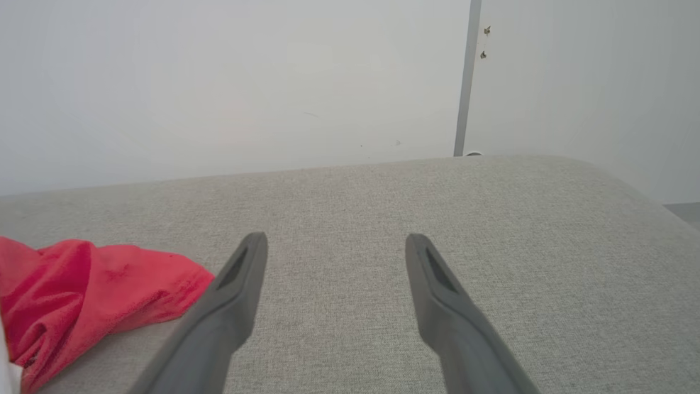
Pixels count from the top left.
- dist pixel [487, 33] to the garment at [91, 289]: 24 in
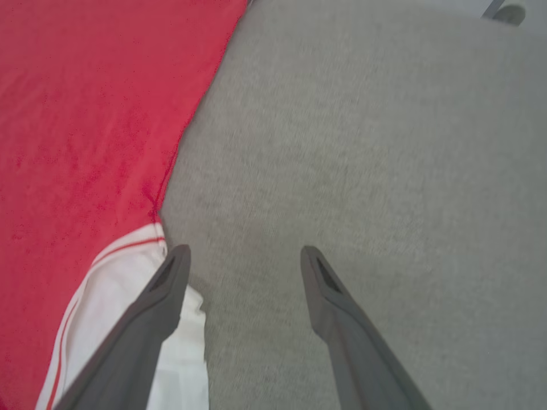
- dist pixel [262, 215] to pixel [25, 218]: 7 in
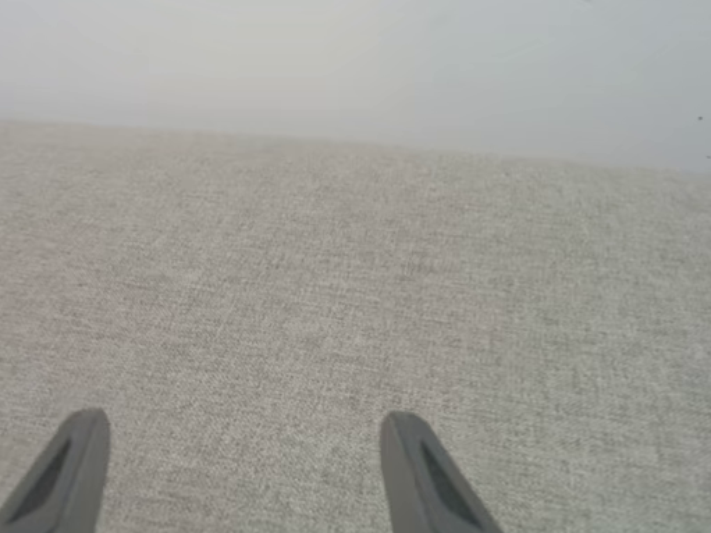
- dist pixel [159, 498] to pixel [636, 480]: 4 in
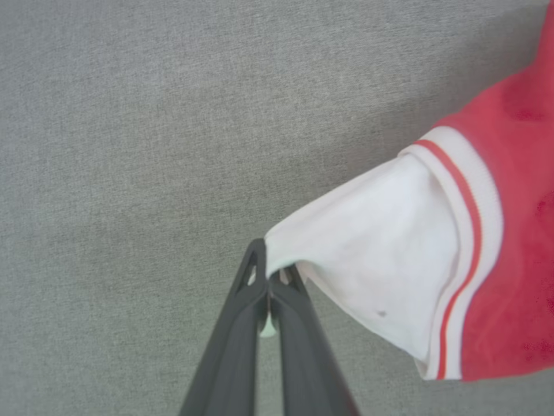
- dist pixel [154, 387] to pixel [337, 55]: 9 in
